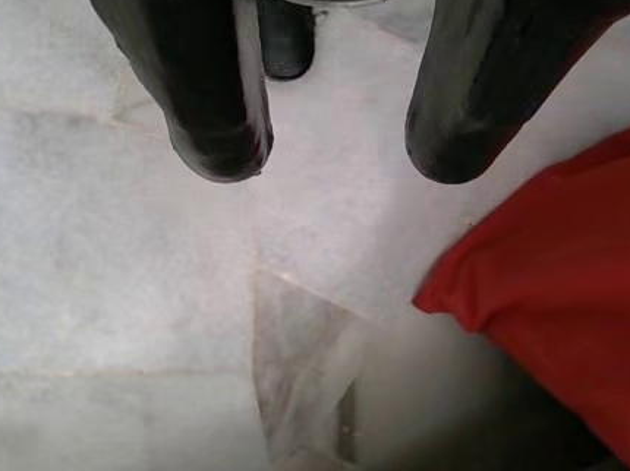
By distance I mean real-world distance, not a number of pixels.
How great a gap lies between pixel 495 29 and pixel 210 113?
0.035 metres

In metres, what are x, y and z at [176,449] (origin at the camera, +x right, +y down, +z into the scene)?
(-0.159, 0.246, 0.688)

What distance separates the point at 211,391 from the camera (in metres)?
0.679

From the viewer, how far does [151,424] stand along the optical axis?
0.679m

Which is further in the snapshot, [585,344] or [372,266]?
[372,266]

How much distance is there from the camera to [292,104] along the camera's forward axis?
0.621 metres

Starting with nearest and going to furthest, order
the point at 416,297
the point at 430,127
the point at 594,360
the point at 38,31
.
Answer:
the point at 430,127, the point at 594,360, the point at 38,31, the point at 416,297

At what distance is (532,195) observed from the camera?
0.636 m

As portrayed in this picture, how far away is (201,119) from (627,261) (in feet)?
1.431

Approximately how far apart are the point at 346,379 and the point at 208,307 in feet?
0.603

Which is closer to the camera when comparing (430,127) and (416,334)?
(430,127)

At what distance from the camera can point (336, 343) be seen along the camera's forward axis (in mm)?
685

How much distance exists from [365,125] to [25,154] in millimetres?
358

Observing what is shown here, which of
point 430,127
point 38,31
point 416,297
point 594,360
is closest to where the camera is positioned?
point 430,127

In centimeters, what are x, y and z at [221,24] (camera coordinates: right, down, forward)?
(-1.0, -2.2, 6.0)

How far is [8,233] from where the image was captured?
2.033ft

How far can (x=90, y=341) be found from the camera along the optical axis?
2.138ft

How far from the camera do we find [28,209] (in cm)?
61.7

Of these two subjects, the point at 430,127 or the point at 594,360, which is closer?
the point at 430,127

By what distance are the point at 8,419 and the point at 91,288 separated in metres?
0.174

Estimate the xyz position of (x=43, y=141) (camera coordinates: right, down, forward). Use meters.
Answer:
(-0.281, -0.098, 0.604)

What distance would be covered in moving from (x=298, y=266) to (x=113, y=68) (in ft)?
0.949

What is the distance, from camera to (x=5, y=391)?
0.653 meters
